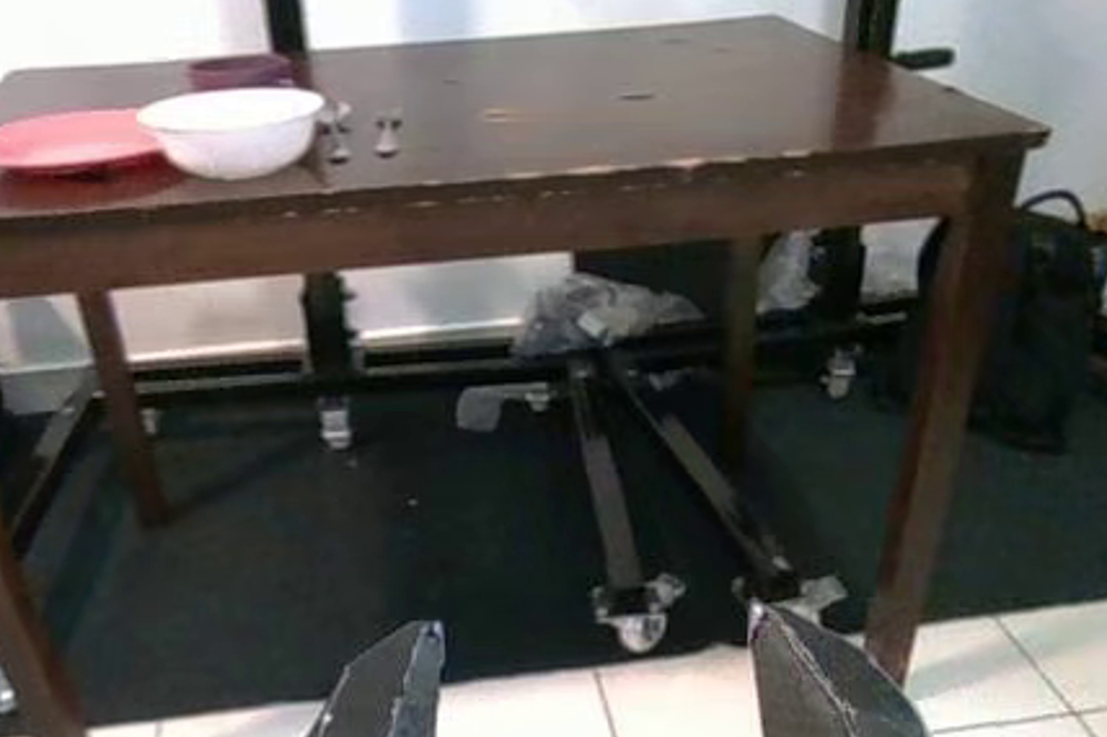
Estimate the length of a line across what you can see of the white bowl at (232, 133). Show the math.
Real size ≈ 12.0 cm
Edge pixels: (153, 133), (311, 133)
Size in the image = 311 - 153 = 158 px
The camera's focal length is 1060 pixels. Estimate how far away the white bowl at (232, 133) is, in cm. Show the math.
Depth = focal length × real size / size in the image = 1060 × 12.0 / 158 = 80.5 cm
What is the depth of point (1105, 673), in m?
1.22
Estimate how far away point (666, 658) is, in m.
1.26
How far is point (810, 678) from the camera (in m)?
0.09
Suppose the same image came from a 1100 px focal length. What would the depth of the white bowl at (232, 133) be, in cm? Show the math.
Depth = focal length × real size / size in the image = 1100 × 12.0 / 158 = 83.5 cm
